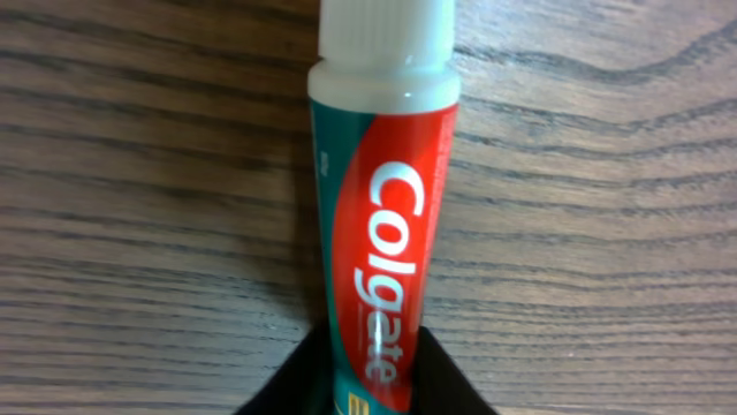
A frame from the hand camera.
dist the spot at (356, 193) to the spot at (271, 190)?
A: 0.014 m
B: 0.026 m
B
whats closer to the camera the spot at (271, 190) or the spot at (451, 341)
A: the spot at (451, 341)
B: the spot at (271, 190)
B
So how far is the spot at (493, 240) from the spot at (272, 108)?
A: 0.058 m
B: 0.095 m
A
From the camera, how far is the spot at (526, 397)?
A: 0.191 m
B: 0.312 m
C: 0.117 m
C
Could you estimate how far the spot at (272, 108) is from the camera?
A: 0.071 m
B: 0.038 m
C: 0.132 m
D: 0.021 m
A
